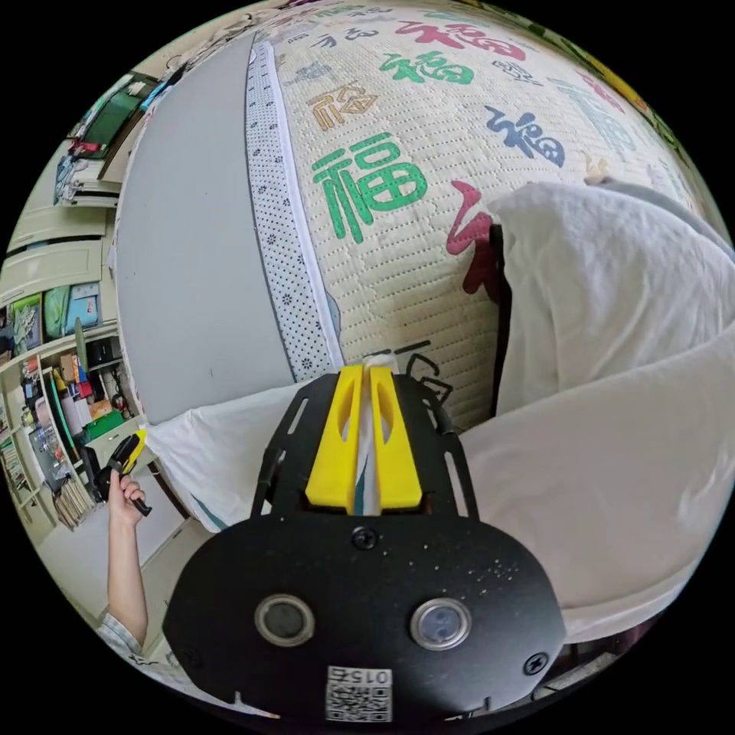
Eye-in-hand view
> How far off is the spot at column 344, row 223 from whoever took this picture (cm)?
16 cm
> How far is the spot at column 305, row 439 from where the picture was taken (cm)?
8 cm
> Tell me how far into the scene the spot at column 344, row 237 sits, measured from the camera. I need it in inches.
7 in
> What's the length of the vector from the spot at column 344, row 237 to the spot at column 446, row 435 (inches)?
7 in
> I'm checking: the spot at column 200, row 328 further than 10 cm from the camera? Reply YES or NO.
YES
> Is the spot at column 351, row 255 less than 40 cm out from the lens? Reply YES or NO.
YES
